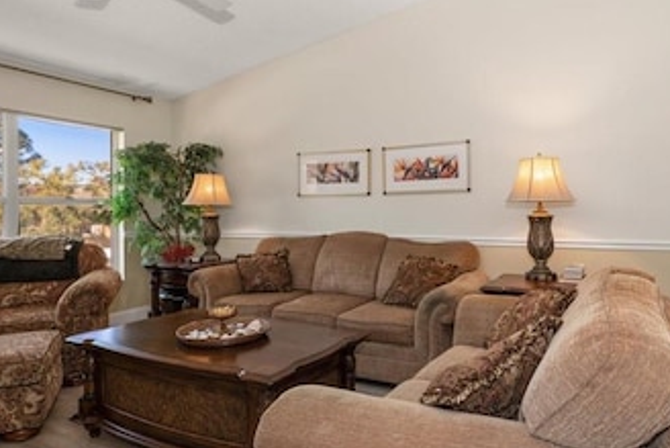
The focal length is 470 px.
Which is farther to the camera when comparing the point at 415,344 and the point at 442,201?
the point at 442,201

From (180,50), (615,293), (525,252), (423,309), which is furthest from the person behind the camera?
(180,50)

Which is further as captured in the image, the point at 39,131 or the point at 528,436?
the point at 39,131

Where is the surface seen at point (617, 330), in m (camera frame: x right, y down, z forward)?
(0.61, 0.23, 0.93)

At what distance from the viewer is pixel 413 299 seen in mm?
3126

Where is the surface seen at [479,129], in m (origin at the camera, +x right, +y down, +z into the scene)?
(1.13, -0.72, 3.39)

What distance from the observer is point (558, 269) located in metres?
3.13

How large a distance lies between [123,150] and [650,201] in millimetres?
4504

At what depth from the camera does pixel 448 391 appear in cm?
123

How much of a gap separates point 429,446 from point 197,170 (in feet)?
13.6

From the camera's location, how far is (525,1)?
10.3ft

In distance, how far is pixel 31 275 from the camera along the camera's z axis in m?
3.73

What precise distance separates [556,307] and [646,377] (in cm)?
74

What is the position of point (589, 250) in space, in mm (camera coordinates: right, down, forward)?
(1784, 180, 3008)

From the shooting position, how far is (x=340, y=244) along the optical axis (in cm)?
385

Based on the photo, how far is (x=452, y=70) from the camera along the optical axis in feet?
11.4

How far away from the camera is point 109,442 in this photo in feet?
8.54

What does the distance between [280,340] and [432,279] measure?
3.79 ft

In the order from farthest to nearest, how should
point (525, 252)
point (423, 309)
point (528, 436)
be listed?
point (525, 252) > point (423, 309) > point (528, 436)

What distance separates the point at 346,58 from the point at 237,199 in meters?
1.75

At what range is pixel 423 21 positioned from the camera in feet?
11.8

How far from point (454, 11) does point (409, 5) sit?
15.4 inches

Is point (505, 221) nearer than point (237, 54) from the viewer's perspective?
Yes
